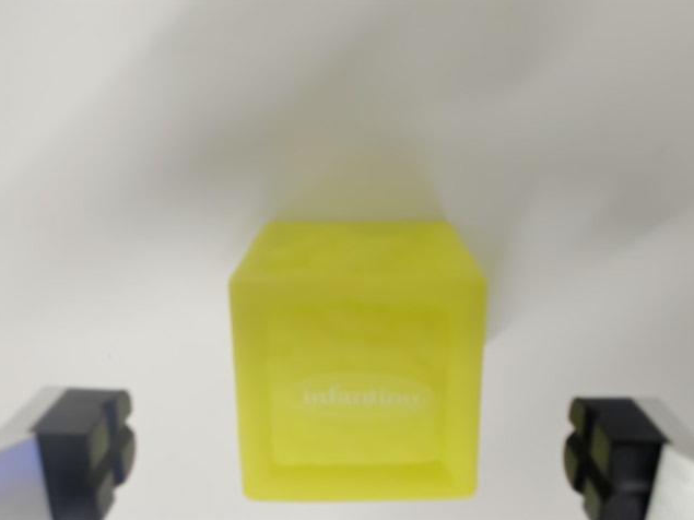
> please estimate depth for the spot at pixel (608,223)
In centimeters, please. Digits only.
16.5
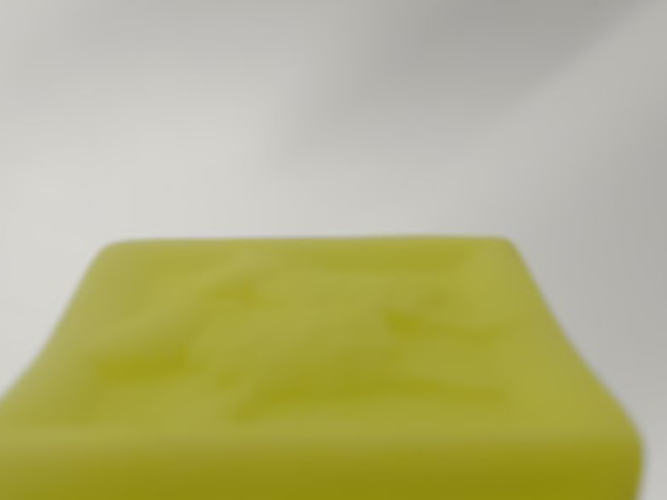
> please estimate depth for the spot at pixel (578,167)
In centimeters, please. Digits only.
29.4
